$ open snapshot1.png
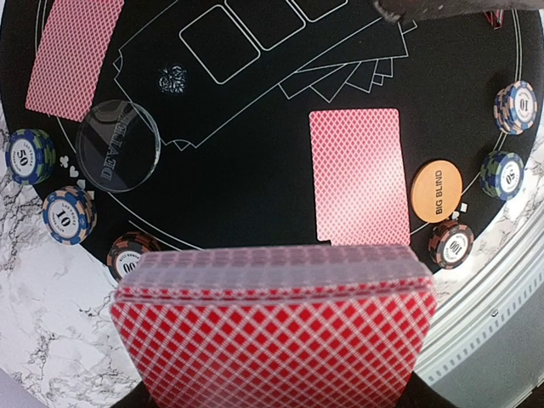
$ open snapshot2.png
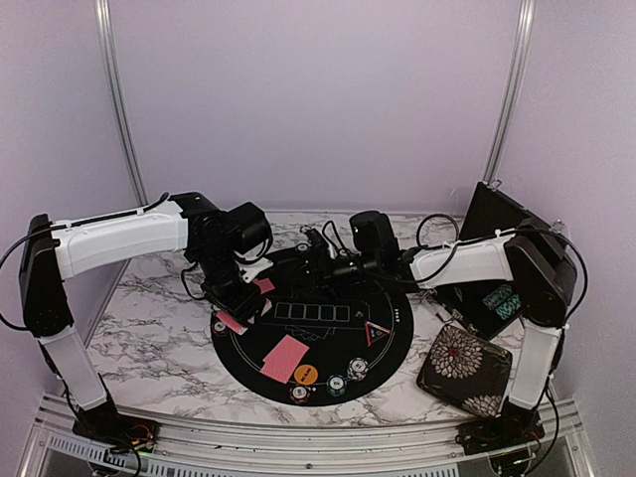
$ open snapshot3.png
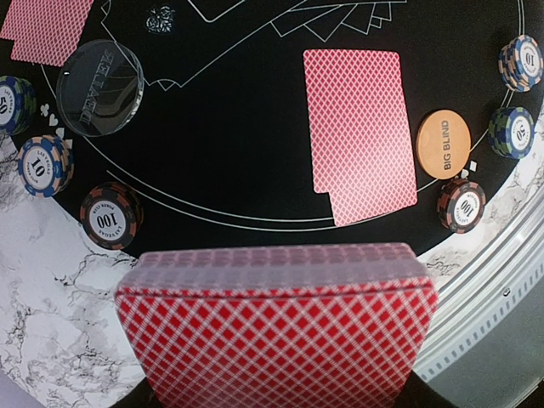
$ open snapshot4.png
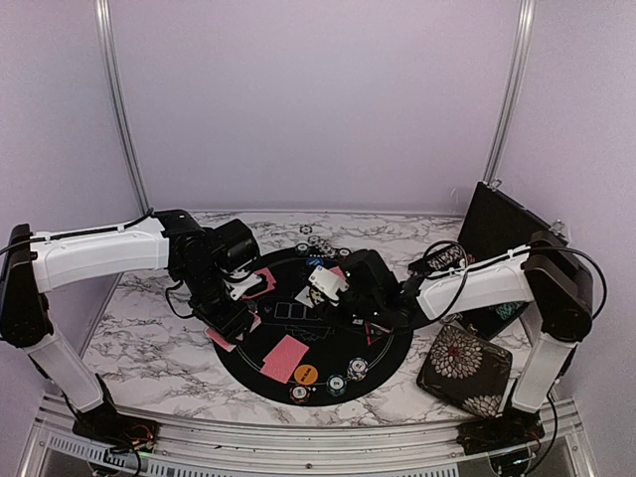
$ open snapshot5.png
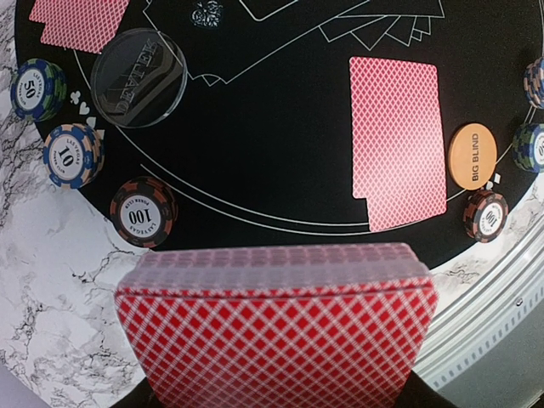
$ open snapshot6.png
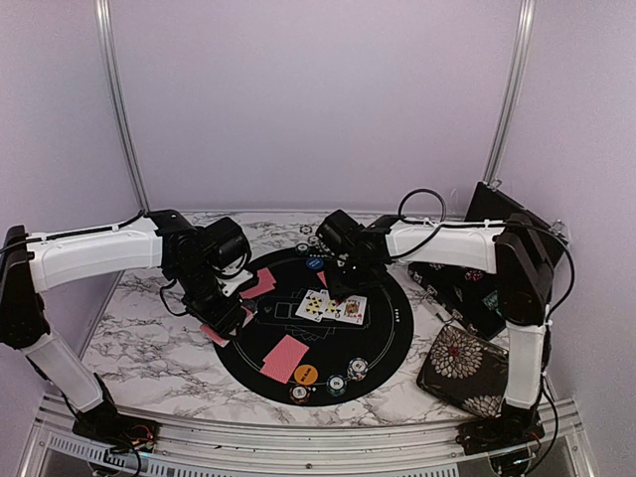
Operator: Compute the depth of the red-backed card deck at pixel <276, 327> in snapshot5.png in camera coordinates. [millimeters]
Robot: 50 mm from the camera.
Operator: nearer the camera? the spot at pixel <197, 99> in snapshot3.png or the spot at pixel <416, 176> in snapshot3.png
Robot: The spot at pixel <197, 99> in snapshot3.png is closer.
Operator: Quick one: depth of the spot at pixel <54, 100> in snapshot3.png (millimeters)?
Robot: Looks like 141 mm.
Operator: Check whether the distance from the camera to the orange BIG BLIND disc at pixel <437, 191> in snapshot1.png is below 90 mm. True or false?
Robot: false
